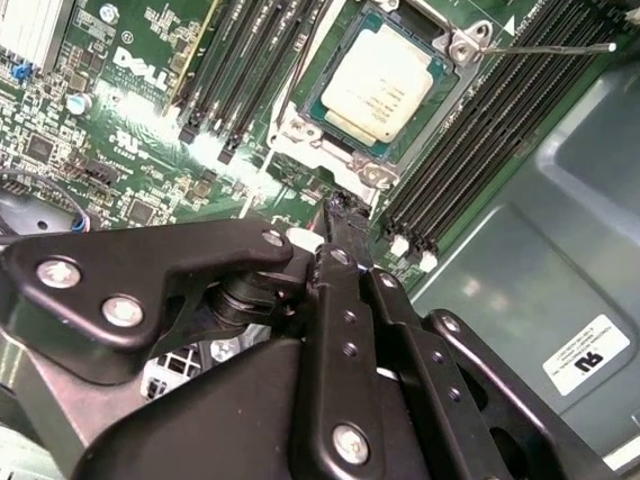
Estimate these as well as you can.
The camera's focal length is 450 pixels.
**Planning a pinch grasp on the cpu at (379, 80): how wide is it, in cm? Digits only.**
4.3

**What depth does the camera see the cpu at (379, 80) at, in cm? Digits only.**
20.7

